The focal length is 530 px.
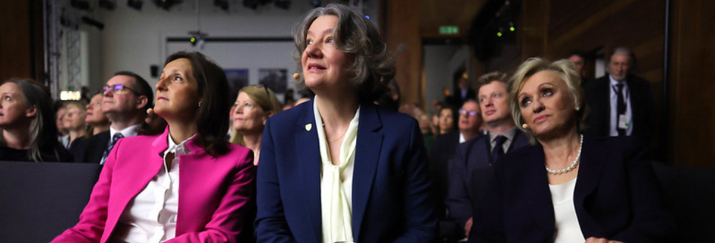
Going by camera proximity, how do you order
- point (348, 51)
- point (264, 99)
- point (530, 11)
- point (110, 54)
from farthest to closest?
point (110, 54), point (530, 11), point (264, 99), point (348, 51)

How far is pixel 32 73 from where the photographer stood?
7562mm

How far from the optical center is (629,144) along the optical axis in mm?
1772

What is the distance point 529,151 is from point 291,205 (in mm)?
914

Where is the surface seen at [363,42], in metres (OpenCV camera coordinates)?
(0.02, -0.24, 1.63)

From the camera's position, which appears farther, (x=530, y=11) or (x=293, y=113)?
(x=530, y=11)

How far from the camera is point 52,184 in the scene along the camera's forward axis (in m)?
1.98

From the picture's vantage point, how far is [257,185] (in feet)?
5.60

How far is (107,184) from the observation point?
184 centimetres

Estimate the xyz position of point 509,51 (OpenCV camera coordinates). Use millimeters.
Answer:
(2611, -1201, 9047)

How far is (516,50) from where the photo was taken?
8.45 m

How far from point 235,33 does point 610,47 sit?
40.8ft

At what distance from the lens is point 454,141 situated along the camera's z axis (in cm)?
412

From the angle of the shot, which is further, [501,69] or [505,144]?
[501,69]

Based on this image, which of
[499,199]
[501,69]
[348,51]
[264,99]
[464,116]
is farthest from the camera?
[501,69]

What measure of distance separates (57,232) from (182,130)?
0.61 meters

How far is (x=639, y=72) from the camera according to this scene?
5039 mm

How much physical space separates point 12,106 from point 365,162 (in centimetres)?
218

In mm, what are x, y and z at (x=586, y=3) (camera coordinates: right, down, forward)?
(2773, -1422, 6352)

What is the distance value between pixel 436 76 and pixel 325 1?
13.7 feet

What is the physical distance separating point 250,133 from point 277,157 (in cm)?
130

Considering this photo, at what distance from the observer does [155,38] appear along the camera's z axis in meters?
16.0

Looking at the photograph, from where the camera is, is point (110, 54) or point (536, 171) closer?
point (536, 171)
